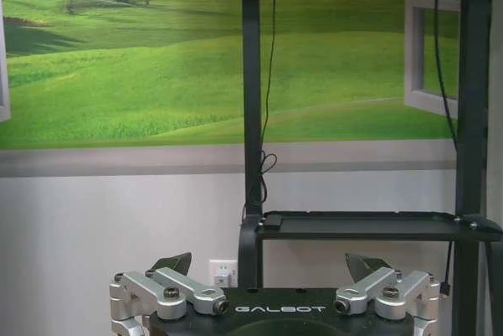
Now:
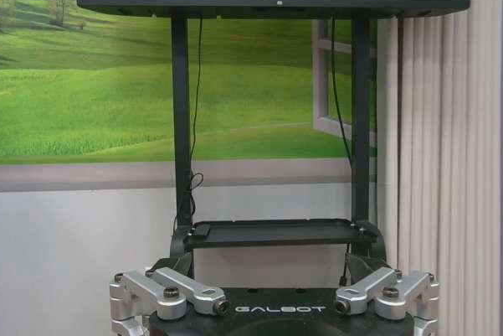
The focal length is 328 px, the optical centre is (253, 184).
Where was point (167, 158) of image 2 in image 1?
[236, 141]
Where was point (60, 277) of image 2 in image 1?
[124, 266]
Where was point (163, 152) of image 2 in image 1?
[231, 134]
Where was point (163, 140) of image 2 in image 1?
[231, 120]
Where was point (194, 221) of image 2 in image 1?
[264, 210]
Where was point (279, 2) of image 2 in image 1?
out of view
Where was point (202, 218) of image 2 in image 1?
[272, 208]
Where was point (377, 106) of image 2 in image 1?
[491, 73]
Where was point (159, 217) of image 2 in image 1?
[225, 205]
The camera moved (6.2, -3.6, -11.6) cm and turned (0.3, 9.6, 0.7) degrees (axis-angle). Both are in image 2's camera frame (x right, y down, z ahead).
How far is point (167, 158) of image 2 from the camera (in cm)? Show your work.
In image 1: (236, 141)
Lens distortion: small
Corrected for the turn = (236, 141) rotated by (-0.3, -9.6, -0.7) degrees = (179, 142)
Shift in y = 142 - 158 = -16 px
Pixels from centre = 142 - 184 = -42 px
Depth = (focal length · move down - pixels from centre · move ahead) / shift = (328 · (-3.6) - (-42) · (-11.6)) / (-16) = (-1180.8 - 487.2) / (-16) = -1668 / (-16) = 104.2 cm
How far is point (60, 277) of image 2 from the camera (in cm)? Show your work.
In image 1: (124, 266)
Lens distortion: small
Corrected for the turn = (124, 266) rotated by (-0.3, -9.6, -0.7) degrees = (56, 277)
Shift in x = 56 - 60 = -4 px, too small to triangulate
Depth by eye ≈ 103.2 cm
